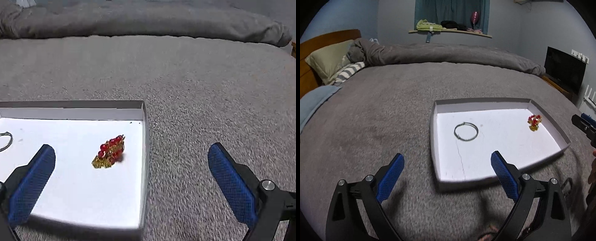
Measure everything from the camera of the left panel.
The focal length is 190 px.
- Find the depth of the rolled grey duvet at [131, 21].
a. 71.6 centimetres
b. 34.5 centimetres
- a.
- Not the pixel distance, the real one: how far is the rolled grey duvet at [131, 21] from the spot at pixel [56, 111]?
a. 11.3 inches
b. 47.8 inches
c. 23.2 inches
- c.
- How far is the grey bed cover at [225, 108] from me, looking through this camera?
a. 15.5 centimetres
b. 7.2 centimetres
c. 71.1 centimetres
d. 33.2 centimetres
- d.
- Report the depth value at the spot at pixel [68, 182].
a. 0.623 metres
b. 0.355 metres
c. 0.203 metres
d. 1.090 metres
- c.
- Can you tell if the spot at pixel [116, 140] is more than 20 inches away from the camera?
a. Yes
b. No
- b.
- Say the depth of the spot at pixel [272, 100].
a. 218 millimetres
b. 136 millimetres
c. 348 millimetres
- c.
